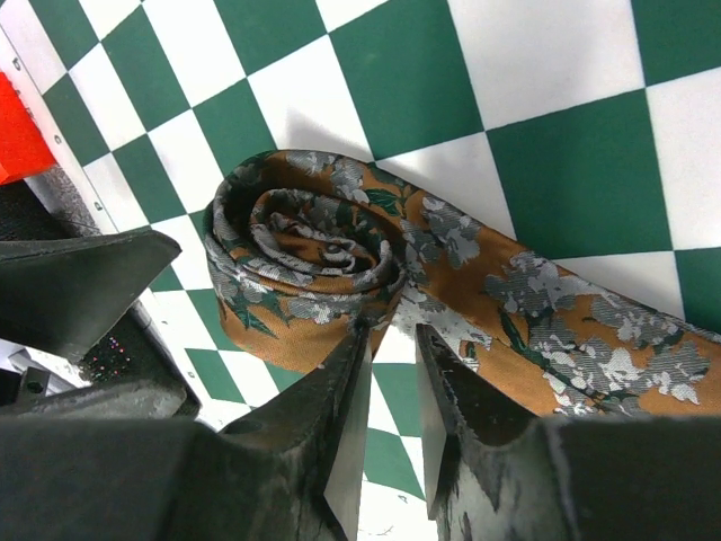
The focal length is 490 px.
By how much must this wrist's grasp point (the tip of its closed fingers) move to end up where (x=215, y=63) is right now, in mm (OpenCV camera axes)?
(-58, -89, 18)

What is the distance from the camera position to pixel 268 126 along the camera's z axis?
0.545 ft

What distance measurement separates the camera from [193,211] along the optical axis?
0.218 m

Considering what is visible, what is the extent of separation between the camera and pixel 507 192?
125 mm

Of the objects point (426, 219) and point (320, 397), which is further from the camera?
point (426, 219)

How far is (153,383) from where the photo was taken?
138mm

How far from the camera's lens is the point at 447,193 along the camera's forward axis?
0.136 metres

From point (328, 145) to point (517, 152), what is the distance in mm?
61

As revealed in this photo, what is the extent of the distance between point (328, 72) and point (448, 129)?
0.041 metres

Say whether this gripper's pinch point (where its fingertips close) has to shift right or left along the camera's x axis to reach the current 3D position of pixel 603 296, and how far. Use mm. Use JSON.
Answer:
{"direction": "right", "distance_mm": 47}

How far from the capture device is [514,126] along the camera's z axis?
4.55 inches

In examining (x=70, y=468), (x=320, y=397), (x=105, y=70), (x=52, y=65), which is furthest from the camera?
(x=52, y=65)

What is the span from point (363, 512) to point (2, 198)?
263mm

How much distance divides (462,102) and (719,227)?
65 millimetres

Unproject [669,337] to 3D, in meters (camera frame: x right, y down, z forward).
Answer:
(0.069, 0.015, 0.103)

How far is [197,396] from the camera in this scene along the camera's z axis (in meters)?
0.316

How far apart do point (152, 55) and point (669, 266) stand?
185 mm

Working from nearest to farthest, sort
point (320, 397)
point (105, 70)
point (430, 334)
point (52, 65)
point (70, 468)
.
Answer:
point (70, 468)
point (320, 397)
point (430, 334)
point (105, 70)
point (52, 65)

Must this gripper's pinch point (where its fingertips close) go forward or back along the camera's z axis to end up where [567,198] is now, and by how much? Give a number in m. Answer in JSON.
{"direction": "back", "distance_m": 0.033}

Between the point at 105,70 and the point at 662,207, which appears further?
the point at 105,70

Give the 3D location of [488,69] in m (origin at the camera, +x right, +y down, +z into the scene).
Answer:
(0.030, -0.047, 0.113)

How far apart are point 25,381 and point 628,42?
23.9 cm

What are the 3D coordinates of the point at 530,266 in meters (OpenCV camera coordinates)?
(0.042, -0.001, 0.119)

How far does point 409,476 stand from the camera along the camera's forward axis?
0.700 ft

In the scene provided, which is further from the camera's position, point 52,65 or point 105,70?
point 52,65

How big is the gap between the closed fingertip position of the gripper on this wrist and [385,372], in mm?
45

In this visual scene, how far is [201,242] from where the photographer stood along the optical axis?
227mm
